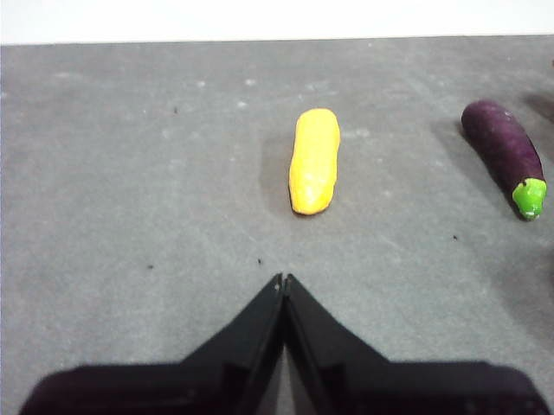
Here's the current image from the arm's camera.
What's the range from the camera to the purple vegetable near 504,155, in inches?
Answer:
approximately 13.5 in
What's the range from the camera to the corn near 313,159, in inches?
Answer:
approximately 12.2 in
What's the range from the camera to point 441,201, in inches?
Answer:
approximately 12.8 in
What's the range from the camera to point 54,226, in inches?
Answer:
approximately 11.1 in
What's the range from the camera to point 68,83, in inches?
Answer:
approximately 19.2 in
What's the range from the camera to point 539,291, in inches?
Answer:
approximately 9.9 in
